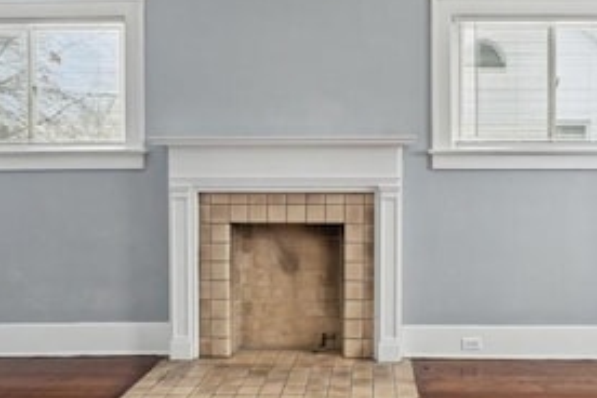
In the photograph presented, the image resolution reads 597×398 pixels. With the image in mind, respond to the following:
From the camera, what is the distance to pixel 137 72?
4465 mm

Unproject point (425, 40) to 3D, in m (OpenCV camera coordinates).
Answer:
(0.81, -1.01, 4.27)

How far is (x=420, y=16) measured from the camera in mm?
4262

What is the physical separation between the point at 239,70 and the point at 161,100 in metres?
0.54

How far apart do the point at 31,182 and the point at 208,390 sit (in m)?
1.87

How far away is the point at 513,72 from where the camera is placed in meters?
4.29

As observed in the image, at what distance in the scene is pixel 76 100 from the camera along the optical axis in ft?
15.1

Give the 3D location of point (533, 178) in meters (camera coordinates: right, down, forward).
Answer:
(1.50, -0.13, 4.22)

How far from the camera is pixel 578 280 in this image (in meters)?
4.20

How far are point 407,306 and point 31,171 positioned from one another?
2.56 m

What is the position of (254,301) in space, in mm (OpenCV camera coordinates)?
(-278, 674, 4542)

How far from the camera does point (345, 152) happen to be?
4.21 m

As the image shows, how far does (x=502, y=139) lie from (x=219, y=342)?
7.26ft

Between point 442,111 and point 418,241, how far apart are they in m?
0.84

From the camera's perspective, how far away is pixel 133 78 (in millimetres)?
4468

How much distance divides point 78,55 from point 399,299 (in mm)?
2616

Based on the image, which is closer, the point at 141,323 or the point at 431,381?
the point at 431,381

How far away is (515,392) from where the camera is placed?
3.57 metres

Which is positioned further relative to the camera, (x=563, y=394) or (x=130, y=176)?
(x=130, y=176)

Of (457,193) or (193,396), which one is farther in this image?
(457,193)

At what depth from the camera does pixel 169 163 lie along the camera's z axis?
4349 millimetres
